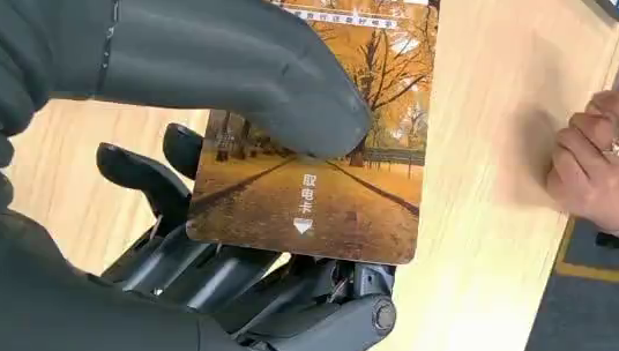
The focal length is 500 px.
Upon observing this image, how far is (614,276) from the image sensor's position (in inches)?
79.92

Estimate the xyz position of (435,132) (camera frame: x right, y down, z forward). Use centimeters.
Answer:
(9.7, -3.3, 37.7)

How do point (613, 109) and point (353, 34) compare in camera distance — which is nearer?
point (353, 34)

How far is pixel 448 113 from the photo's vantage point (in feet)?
1.24

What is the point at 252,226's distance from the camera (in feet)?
0.40

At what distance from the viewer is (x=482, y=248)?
42.8 centimetres

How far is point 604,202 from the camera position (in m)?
0.43

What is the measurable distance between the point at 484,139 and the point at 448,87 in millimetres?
64

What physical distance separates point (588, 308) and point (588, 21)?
1.91 m

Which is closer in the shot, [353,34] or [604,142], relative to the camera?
[353,34]

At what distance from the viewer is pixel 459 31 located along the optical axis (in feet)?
1.21

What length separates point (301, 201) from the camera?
121 millimetres

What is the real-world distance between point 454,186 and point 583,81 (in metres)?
0.19

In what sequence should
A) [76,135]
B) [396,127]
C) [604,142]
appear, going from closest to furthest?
[396,127], [76,135], [604,142]

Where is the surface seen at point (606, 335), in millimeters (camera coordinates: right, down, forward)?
(1342, 721, 2096)

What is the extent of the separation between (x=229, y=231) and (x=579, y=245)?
2052 millimetres

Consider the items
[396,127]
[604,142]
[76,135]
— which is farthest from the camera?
[604,142]

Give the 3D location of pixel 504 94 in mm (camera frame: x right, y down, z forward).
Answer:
(163, -68, 409)

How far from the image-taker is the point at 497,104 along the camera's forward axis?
40.6 centimetres

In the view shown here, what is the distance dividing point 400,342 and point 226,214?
0.31m

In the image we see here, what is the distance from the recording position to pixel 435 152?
38.0 centimetres

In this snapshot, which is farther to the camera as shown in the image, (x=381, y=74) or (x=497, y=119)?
(x=497, y=119)

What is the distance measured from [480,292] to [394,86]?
364 mm
